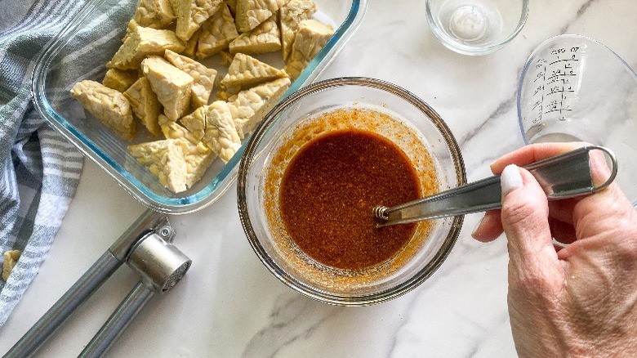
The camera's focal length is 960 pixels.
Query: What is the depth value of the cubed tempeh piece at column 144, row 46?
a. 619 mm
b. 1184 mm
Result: a
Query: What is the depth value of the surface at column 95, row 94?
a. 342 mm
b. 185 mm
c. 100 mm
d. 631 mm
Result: d
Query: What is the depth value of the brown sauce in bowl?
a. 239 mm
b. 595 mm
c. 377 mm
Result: b
